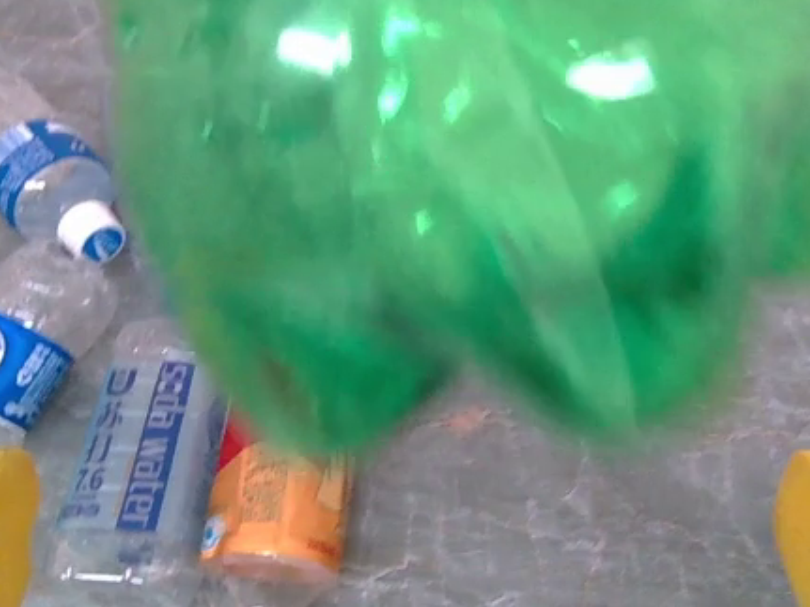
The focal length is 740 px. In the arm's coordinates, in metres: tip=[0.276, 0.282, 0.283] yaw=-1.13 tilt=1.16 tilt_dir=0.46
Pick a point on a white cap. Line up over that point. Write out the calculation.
White cap: pixel (89, 230)
Spot straight below the gripper: below the image
Offset right in the image ≈ -0.184 m
Offset up in the image ≈ 0.219 m
Image right, in the arm's axes = (cos(yaw), sin(yaw)) = (cos(-1.13), sin(-1.13)) = (0.427, -0.904)
Image up, in the arm's axes = (-sin(yaw), cos(yaw)) = (0.904, 0.427)
Move = offset right * image right + offset up * image up = -0.184 * (0.427, -0.904) + 0.219 * (0.904, 0.427) = (0.119, 0.260) m
Target = tip + move = (0.276, 0.282) + (0.119, 0.260) = (0.395, 0.542) m
Distance to move = sqrt(0.119^2 + 0.260^2) = 0.286 m
Lined up to begin with (within 0.02 m)? 0.286 >= 0.02, so no
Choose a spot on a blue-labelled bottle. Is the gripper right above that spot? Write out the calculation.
Blue-labelled bottle: pixel (44, 177)
Spot straight below the gripper: below the image
Offset right in the image ≈ -0.211 m
Offset up in the image ≈ 0.246 m
Image right, in the arm's axes = (cos(yaw), sin(yaw)) = (cos(-1.13), sin(-1.13)) = (0.427, -0.904)
Image up, in the arm's axes = (-sin(yaw), cos(yaw)) = (0.904, 0.427)
Move = offset right * image right + offset up * image up = -0.211 * (0.427, -0.904) + 0.246 * (0.904, 0.427) = (0.132, 0.296) m
Target = tip + move = (0.276, 0.282) + (0.132, 0.296) = (0.408, 0.578) m
Distance to move = sqrt(0.132^2 + 0.296^2) = 0.324 m
Lined up (within 0.02 m)? 0.324 >= 0.02, so no
